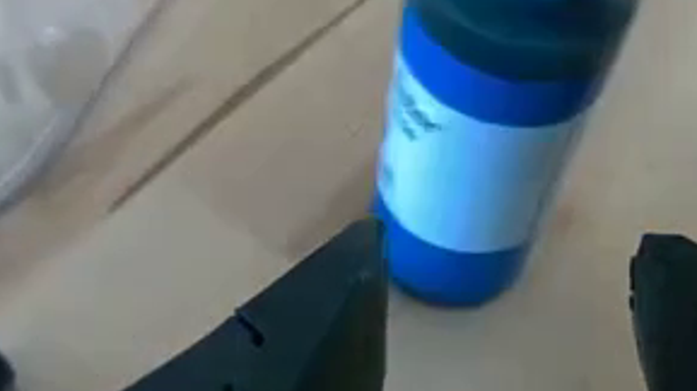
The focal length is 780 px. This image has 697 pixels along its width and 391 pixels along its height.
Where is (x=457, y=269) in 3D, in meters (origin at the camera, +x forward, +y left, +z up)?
(0.148, -0.021, -0.014)

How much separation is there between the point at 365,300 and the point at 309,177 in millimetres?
97

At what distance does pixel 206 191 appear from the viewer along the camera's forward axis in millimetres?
175

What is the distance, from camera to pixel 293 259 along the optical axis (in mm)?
167

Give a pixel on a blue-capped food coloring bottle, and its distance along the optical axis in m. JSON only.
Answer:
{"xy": [500, 92], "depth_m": 0.111}

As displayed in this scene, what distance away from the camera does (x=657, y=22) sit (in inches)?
8.59

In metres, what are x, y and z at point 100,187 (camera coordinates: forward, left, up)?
(0.175, 0.052, 0.002)

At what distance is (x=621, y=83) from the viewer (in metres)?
0.20

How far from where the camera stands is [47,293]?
0.526ft

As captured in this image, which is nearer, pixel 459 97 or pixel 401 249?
pixel 459 97

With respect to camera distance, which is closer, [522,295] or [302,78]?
[522,295]

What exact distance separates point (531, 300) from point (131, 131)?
97 millimetres

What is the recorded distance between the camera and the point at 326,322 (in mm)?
75

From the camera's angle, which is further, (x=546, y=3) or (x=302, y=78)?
(x=302, y=78)

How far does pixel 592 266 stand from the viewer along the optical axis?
169 mm

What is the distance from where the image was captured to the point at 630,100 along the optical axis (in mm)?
200

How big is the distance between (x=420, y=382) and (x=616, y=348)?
0.04 meters

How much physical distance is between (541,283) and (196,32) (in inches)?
4.23
